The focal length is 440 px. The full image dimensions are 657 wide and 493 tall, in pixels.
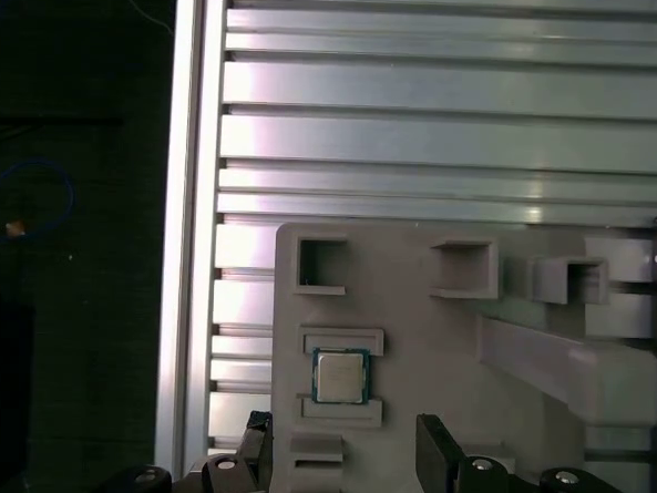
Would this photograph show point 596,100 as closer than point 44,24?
Yes

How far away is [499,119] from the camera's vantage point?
32.3cm

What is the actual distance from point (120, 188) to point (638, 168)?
1.17 meters

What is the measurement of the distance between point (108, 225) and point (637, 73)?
118.3 centimetres

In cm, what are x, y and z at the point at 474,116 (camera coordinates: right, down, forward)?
(10.7, -9.5, 32.2)

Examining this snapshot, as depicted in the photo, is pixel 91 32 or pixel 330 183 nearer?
pixel 330 183

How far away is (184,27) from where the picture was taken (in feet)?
1.06

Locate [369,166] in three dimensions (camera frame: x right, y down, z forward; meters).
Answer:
(0.030, -0.058, 0.319)

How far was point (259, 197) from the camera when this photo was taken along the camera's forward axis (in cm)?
31.7

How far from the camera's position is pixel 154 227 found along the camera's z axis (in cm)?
117.1

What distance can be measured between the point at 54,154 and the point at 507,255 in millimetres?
1261

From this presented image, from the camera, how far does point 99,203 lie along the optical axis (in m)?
1.17

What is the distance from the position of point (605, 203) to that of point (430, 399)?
0.19 m

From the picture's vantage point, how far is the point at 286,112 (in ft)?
1.06

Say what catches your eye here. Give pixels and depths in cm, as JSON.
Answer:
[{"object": "grey holder plate", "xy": [409, 305], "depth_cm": 30.6}]

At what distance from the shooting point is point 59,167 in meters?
1.18

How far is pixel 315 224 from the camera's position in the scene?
12.33 inches

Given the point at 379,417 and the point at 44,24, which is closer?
the point at 379,417
